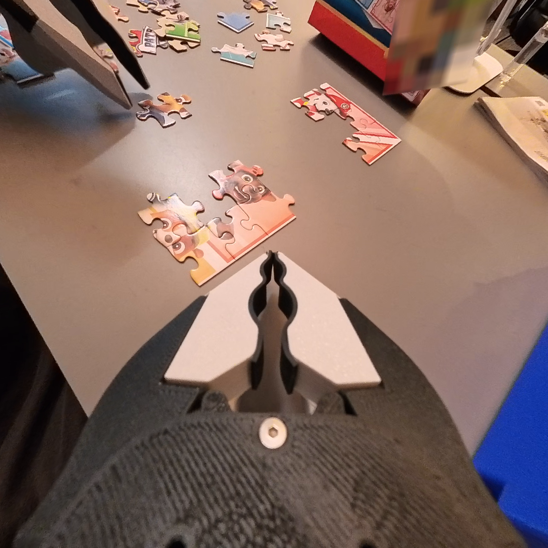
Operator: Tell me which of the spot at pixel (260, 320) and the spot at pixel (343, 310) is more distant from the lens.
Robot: the spot at pixel (260, 320)
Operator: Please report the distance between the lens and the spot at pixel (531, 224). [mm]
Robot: 243 mm
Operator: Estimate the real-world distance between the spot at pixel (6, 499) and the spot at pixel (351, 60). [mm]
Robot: 545 mm
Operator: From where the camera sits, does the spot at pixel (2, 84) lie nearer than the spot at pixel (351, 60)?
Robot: yes
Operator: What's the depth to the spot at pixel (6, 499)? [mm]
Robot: 150 mm
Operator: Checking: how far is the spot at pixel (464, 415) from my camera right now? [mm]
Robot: 156 mm
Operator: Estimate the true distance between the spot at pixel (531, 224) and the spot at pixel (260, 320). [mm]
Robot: 306 mm
